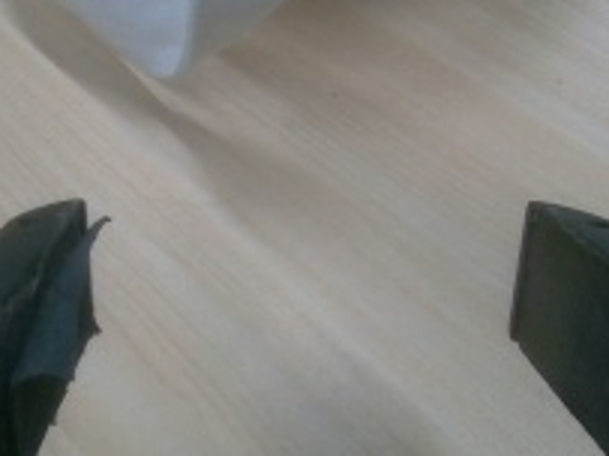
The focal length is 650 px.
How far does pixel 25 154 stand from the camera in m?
0.17

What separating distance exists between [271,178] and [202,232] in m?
0.02

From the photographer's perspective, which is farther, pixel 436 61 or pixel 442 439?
pixel 436 61

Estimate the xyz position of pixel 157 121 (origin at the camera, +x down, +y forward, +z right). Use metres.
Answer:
(-0.029, 0.176, -0.041)

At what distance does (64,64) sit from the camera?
0.19 metres

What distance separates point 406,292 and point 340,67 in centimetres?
7.2

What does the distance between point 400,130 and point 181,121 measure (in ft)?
0.20

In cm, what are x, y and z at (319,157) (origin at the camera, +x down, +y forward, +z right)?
(-1.9, 17.2, 0.4)

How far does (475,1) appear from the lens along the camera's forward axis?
0.20m

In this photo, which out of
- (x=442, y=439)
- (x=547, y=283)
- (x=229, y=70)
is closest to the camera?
(x=547, y=283)

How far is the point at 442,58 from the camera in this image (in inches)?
7.56

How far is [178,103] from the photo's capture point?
180 millimetres

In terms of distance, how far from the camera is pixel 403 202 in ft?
0.54

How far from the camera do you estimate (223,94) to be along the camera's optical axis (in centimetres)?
18.2

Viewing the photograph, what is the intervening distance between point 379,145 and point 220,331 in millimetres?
66

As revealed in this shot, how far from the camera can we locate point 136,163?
0.553 feet

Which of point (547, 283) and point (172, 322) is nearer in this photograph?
point (547, 283)

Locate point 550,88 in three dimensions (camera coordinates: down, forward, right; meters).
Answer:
(-0.039, 0.188, 0.068)

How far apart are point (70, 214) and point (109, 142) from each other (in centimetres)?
9.1

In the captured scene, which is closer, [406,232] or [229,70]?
[406,232]

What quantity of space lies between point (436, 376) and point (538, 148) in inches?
2.79

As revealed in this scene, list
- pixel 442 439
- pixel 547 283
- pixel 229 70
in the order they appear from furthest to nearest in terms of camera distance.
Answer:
1. pixel 229 70
2. pixel 442 439
3. pixel 547 283

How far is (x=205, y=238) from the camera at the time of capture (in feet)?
0.52
